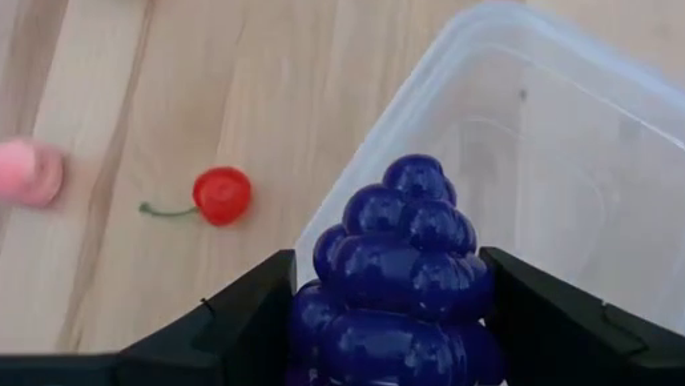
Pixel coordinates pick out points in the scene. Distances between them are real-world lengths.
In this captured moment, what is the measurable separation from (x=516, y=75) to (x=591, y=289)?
4.11 inches

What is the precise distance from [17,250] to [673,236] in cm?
30.1

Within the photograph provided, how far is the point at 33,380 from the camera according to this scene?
0.04 m

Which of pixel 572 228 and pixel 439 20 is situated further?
pixel 439 20

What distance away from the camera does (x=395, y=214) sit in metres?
0.09

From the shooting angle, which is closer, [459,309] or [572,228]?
[459,309]

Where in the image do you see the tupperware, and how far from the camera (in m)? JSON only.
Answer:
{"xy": [609, 151], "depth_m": 0.198}

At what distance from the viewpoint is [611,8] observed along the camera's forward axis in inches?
8.30

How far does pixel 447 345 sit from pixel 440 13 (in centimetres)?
18.3

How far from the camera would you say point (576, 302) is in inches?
2.87

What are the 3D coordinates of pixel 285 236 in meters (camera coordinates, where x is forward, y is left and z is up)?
(0.197, 0.026, -0.020)

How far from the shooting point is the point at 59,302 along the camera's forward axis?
0.643 feet

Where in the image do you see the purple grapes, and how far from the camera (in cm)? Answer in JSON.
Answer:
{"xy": [393, 298], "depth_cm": 8.0}

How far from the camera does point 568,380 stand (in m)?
0.07

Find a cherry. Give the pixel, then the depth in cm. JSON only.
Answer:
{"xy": [222, 196], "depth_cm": 18.3}

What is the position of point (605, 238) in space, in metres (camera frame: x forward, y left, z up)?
(0.191, -0.118, -0.021)

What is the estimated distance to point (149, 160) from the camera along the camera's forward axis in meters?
0.21

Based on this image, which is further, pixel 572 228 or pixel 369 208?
pixel 572 228

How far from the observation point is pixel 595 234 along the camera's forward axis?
19.1cm
